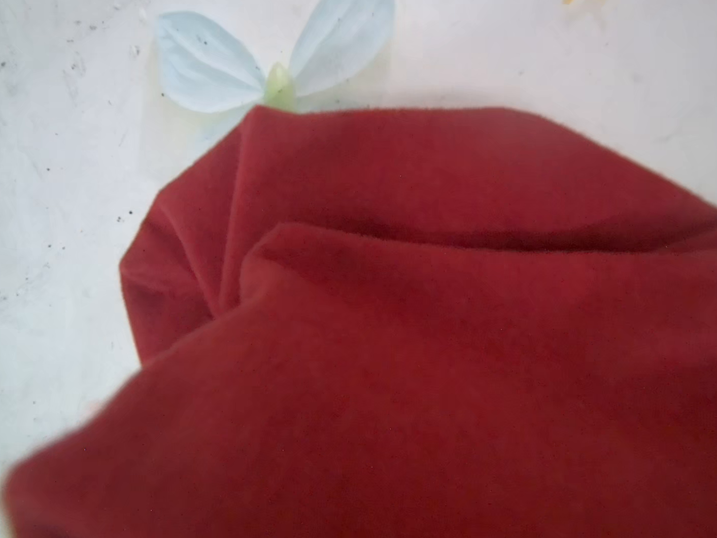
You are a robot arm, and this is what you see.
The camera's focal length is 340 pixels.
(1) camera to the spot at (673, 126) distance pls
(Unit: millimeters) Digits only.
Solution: 112
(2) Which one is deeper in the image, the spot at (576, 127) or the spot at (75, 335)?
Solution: spot at (75, 335)
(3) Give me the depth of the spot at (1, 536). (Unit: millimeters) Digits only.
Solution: 154
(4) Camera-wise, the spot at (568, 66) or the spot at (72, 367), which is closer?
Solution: spot at (568, 66)
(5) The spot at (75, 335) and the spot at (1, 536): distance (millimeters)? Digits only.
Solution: 88
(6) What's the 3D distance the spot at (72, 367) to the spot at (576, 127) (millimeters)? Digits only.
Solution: 221
